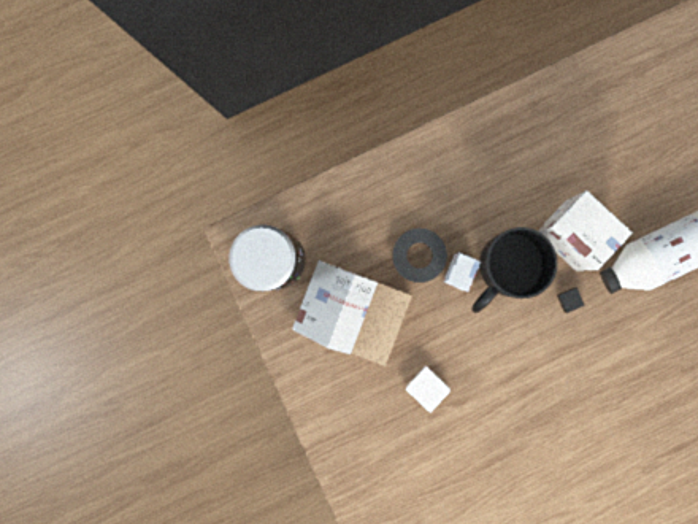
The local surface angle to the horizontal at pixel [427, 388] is 0 degrees.
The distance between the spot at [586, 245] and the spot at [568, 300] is 124 mm.
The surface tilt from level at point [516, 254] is 0 degrees.
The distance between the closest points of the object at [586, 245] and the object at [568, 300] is 21 mm.
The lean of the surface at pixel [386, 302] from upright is 90 degrees.
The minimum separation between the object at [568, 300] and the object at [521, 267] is 26 mm.
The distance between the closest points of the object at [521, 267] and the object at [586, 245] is 9 mm.
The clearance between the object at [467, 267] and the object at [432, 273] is 6 mm.
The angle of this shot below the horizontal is 86 degrees.
